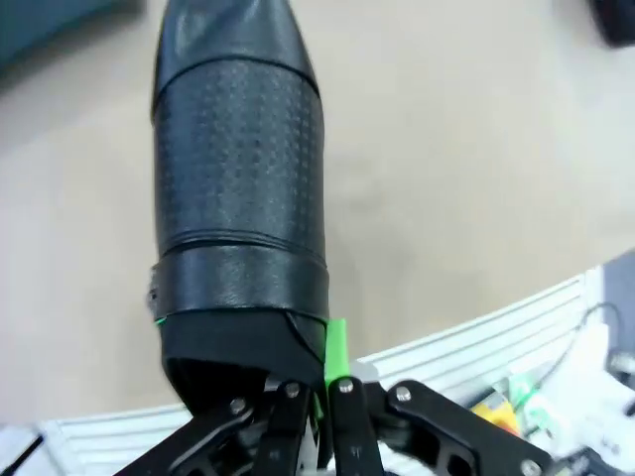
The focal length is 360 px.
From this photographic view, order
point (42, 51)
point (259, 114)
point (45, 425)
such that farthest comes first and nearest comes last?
point (45, 425) → point (42, 51) → point (259, 114)

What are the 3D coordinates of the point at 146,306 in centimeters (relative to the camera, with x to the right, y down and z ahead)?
(-16.2, 6.0, 31.0)

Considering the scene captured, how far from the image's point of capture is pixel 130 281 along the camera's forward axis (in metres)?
0.306

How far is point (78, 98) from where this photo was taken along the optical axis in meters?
0.275

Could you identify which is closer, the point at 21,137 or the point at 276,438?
the point at 276,438

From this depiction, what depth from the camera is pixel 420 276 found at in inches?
13.10

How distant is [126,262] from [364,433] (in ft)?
0.955

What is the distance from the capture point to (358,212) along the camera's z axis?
0.318 metres

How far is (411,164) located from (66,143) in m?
0.331

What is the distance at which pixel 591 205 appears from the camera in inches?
13.55

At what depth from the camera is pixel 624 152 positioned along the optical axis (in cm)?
34.1

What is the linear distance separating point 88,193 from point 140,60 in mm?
134

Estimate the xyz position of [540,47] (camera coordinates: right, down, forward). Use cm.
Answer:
(25.1, -22.3, 31.0)

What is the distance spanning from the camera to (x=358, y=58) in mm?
297

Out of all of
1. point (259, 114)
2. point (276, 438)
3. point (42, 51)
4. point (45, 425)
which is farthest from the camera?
point (45, 425)

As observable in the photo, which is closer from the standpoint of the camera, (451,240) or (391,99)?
(391,99)

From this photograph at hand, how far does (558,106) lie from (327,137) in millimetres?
269

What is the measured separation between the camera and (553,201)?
337 mm

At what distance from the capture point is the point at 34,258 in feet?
0.955

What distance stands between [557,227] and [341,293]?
25.4cm

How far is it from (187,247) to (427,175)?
0.863 feet

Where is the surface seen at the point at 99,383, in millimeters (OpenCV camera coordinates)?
(-233, 148, 314)

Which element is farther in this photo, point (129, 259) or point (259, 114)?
point (129, 259)
